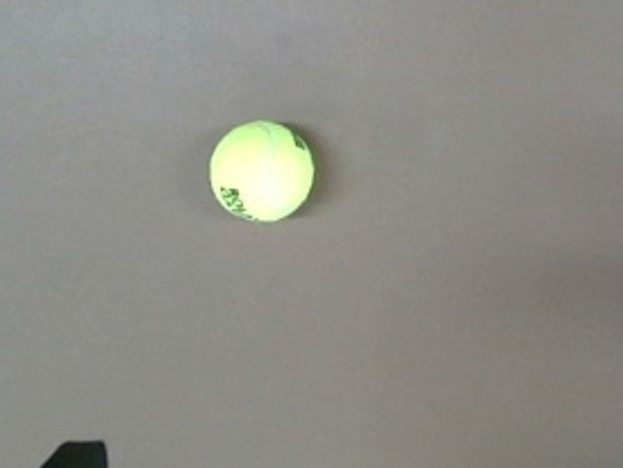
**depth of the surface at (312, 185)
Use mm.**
Around 636 millimeters.

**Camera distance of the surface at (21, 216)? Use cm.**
Around 67.1 centimeters.

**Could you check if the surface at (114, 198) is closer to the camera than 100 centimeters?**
Yep.

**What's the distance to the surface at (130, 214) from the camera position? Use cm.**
Around 65.9 centimeters.

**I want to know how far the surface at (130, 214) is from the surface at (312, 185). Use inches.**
Around 5.3 inches.

